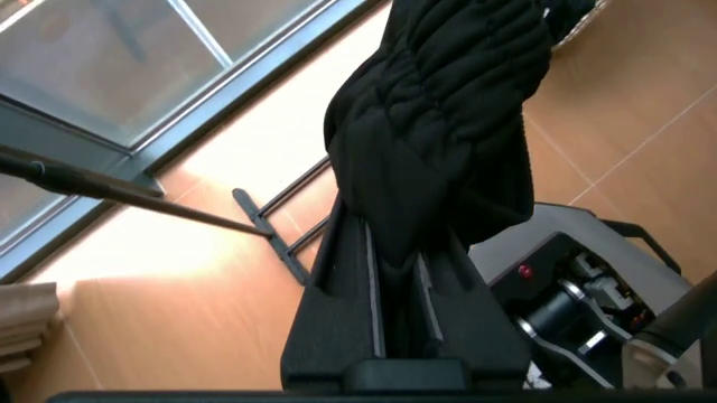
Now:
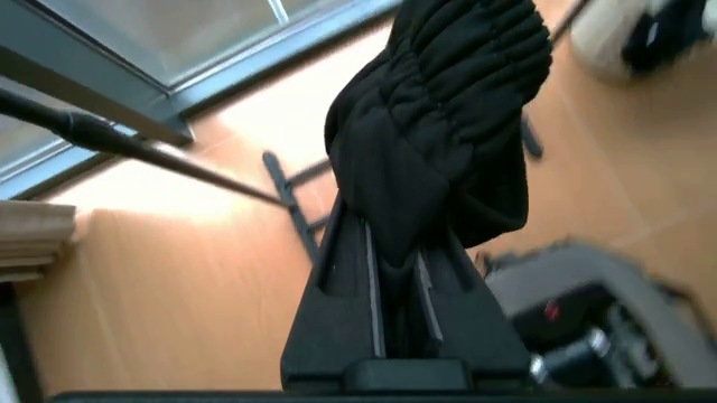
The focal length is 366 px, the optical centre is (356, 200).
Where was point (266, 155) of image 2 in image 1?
[235, 191]
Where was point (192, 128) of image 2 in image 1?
[160, 182]
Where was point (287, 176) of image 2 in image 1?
[259, 207]
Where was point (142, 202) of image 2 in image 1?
[124, 263]
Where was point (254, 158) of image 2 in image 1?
[225, 197]
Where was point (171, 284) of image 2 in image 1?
[167, 338]
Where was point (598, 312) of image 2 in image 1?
[568, 264]
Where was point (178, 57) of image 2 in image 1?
[135, 118]
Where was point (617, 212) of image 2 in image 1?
[567, 174]
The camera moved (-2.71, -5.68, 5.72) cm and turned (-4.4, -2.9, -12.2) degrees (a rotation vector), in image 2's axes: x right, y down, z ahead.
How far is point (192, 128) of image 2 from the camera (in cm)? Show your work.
In image 1: (160, 182)
Lens distortion: small
With the camera's turn undone = (160, 182) rotated by (4.4, 2.9, 12.2) degrees = (192, 116)
Parallax in y = 116 - 128 = -12 px
Pixels from centre = 116 - 200 = -84 px
Depth = (focal length * move down - pixels from centre * move ahead) / parallax = (366 * (-5.68) - (-84) * 5.72) / (-12) = (-2078.88 - (-480.48)) / (-12) = -1598.4 / (-12) = 133.2 cm
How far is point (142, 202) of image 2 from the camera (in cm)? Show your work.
In image 1: (124, 263)
Lens distortion: small
With the camera's turn undone = (124, 263) rotated by (4.4, 2.9, 12.2) degrees = (145, 187)
Parallax in y = 187 - 202 = -15 px
Pixels from centre = 187 - 200 = -13 px
Depth = (focal length * move down - pixels from centre * move ahead) / parallax = (366 * (-5.68) - (-13) * 5.72) / (-15) = (-2078.88 - (-74.36)) / (-15) = -2004.52 / (-15) = 133.6 cm
